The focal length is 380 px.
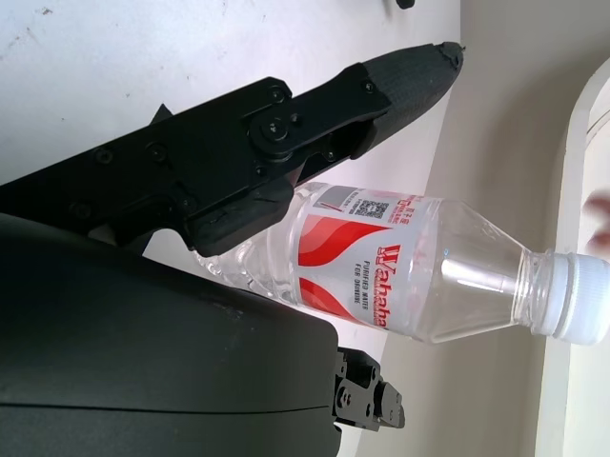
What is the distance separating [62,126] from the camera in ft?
0.397

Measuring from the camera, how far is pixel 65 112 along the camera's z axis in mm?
121

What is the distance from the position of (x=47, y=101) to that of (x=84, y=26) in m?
0.029

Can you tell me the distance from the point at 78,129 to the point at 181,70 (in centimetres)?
5.5

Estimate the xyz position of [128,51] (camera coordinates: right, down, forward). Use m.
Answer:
(-0.069, -0.066, 0.138)

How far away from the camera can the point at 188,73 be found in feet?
0.546

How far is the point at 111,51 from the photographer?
0.132 meters

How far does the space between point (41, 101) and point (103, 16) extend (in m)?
0.038

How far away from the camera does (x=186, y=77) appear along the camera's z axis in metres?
0.166

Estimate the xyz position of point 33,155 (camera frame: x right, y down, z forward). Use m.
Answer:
(-0.086, -0.023, 0.115)

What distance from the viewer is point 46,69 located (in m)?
0.113

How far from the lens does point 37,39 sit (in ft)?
0.361

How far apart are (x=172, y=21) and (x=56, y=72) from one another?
57mm

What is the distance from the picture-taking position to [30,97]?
0.111 meters

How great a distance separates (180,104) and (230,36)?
4.9cm

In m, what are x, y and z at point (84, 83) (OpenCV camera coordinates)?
(-0.077, -0.049, 0.125)

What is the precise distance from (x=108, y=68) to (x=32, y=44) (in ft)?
0.081

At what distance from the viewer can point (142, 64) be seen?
0.144 m
